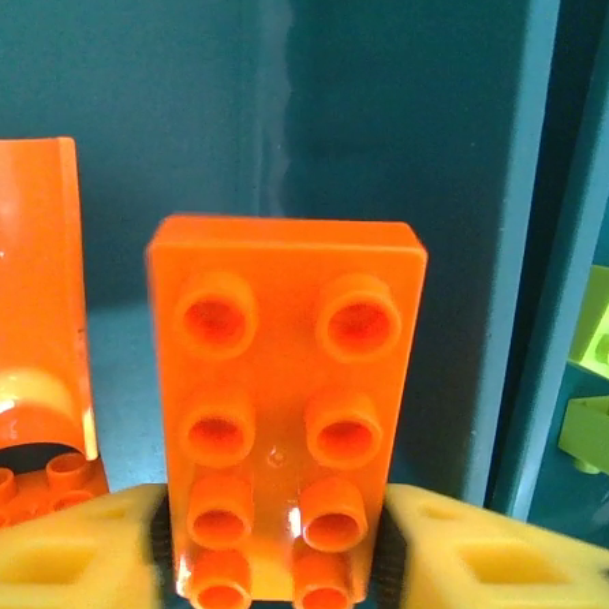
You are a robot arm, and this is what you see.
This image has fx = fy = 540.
How far does the hand have to reach forward to get level with the teal tub at (410, 118)? 35 mm.
In a straight line, how far is the orange brick at (287, 404) from the fingertips? 30 mm.
Does reaching the teal tub at (410, 118) mean moving the hand left or right? Right.
How far up or down in the gripper frame must the TCP shift to be aligned with the teal tub at (410, 118)? Up: 61 mm.
